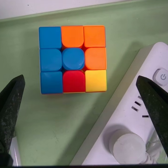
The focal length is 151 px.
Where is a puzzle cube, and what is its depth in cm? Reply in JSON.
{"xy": [72, 59], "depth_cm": 12.5}
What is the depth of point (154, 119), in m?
0.098
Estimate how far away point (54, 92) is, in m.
0.124
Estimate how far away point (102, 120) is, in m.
0.169
